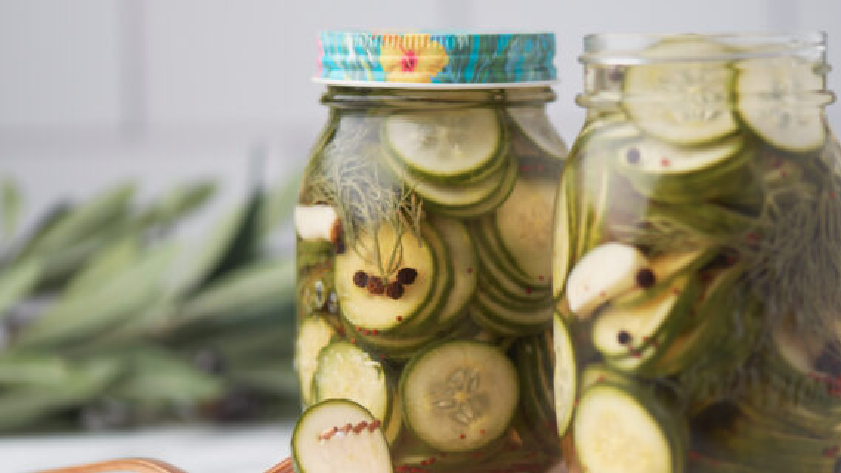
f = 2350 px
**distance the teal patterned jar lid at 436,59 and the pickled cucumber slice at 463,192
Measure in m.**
About 0.041 meters.

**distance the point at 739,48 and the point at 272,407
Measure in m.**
About 0.442 meters.

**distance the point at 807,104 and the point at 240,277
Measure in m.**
About 0.418 meters.

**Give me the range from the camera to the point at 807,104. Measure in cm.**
About 65.1 centimeters.

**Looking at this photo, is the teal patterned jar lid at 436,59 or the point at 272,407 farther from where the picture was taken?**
The point at 272,407.

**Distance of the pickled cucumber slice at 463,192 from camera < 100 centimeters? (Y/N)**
Y.

